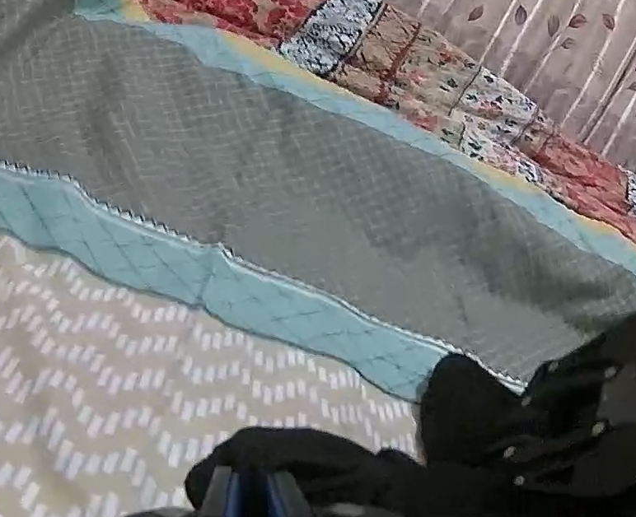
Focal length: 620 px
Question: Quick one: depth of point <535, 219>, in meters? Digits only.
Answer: 0.636

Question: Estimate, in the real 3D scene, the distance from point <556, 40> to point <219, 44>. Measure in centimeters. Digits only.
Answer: 88.1

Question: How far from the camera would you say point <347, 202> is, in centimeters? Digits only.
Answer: 58.7

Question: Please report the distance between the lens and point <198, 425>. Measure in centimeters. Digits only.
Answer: 29.3

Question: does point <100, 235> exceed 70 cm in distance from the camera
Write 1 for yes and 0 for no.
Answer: 0

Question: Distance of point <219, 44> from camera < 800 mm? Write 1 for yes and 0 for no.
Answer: 1

